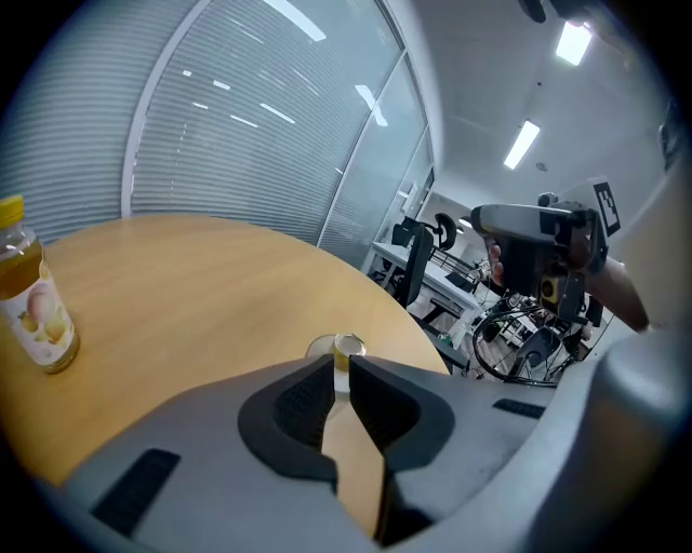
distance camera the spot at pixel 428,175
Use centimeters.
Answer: 260.0 cm
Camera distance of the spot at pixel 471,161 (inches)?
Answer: 102.6 in
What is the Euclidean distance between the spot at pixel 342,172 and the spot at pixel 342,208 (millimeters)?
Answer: 298 mm
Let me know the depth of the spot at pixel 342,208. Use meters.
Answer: 1.253 m
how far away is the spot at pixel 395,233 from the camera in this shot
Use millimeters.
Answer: 2346 mm
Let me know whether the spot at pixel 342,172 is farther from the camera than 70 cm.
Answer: yes
